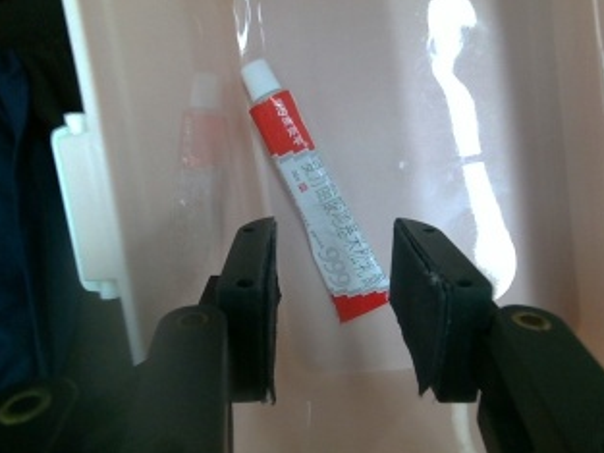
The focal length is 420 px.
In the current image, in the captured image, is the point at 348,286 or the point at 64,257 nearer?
the point at 348,286

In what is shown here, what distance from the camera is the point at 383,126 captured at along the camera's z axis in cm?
19.9

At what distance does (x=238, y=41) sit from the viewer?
0.203 meters

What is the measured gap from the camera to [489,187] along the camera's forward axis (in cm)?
19.6

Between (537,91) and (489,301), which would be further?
(537,91)

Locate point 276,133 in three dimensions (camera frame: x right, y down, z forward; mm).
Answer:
(-11, -42, 190)

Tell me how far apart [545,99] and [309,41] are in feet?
0.361

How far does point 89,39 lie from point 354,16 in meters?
0.141

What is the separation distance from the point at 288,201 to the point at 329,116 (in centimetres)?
4.6

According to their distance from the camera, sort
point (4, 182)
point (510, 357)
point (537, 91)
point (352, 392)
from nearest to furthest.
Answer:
point (510, 357)
point (537, 91)
point (352, 392)
point (4, 182)

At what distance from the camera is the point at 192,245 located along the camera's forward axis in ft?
0.357

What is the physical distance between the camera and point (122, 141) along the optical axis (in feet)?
0.302

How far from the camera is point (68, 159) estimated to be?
87 mm

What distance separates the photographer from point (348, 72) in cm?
19.8

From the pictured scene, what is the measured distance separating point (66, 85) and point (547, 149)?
308 millimetres

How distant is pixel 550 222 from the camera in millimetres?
194

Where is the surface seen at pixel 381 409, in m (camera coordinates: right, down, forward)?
(0.041, 0.095, 0.217)

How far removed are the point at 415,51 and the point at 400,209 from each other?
73 mm

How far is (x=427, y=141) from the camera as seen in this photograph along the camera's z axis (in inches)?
7.76

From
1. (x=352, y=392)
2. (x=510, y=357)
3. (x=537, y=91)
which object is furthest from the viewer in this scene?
(x=352, y=392)

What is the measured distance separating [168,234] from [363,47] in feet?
0.450

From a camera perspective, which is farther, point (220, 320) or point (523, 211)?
point (523, 211)

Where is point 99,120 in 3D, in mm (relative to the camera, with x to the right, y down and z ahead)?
(-42, -22, 86)
